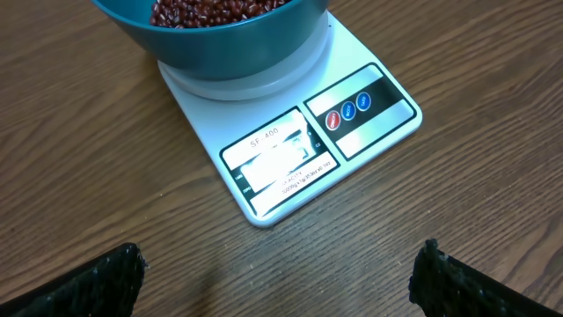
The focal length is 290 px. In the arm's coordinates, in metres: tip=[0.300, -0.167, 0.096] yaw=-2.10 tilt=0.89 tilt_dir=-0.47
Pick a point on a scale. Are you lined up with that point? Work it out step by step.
Scale: pixel (294, 123)
Spot straight below the gripper: (291, 276)
Gap right in the image ≈ 0.004 m
Gap up in the image ≈ 0.103 m
Image right, in the arm's axes = (cos(yaw), sin(yaw)) = (cos(-2.10), sin(-2.10)) = (-0.505, -0.863)
Image up, in the arm's axes = (-sin(yaw), cos(yaw)) = (0.863, -0.505)
Move = gap right × image right + gap up × image up = 0.004 × (-0.505, -0.863) + 0.103 × (0.863, -0.505) = (0.087, -0.055) m
Goal = tip + move = (0.300, -0.167) + (0.087, -0.055) = (0.387, -0.222) m
Length of the move = √(0.087² + (-0.055)²) = 0.103 m
Lined up (within 0.02 m)? 0.103 ≥ 0.02, so no
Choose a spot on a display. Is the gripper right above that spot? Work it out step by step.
Display: pixel (278, 159)
Spot straight below the gripper: (291, 276)
Gap right in the image ≈ -0.008 m
Gap up in the image ≈ 0.075 m
Image right, in the arm's axes = (cos(yaw), sin(yaw)) = (cos(-2.10), sin(-2.10)) = (-0.505, -0.863)
Image up, in the arm's axes = (-sin(yaw), cos(yaw)) = (0.863, -0.505)
Move = gap right × image right + gap up × image up = -0.008 × (-0.505, -0.863) + 0.075 × (0.863, -0.505) = (0.069, -0.031) m
Goal = tip + move = (0.300, -0.167) + (0.069, -0.031) = (0.369, -0.198) m
Length of the move = √(0.069² + (-0.031)²) = 0.076 m
Lined up (within 0.02 m)? 0.076 ≥ 0.02, so no
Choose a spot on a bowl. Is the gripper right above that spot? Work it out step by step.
Bowl: pixel (225, 52)
Spot straight below the gripper: (291, 276)
Gap right in the image ≈ -0.033 m
Gap up in the image ≈ 0.112 m
Image right, in the arm's axes = (cos(yaw), sin(yaw)) = (cos(-2.10), sin(-2.10)) = (-0.505, -0.863)
Image up, in the arm's axes = (-sin(yaw), cos(yaw)) = (0.863, -0.505)
Move = gap right × image right + gap up × image up = -0.033 × (-0.505, -0.863) + 0.112 × (0.863, -0.505) = (0.113, -0.028) m
Goal = tip + move = (0.300, -0.167) + (0.113, -0.028) = (0.413, -0.195) m
Length of the move = √(0.113² + (-0.028)²) = 0.116 m
Lined up (within 0.02 m)? 0.116 ≥ 0.02, so no
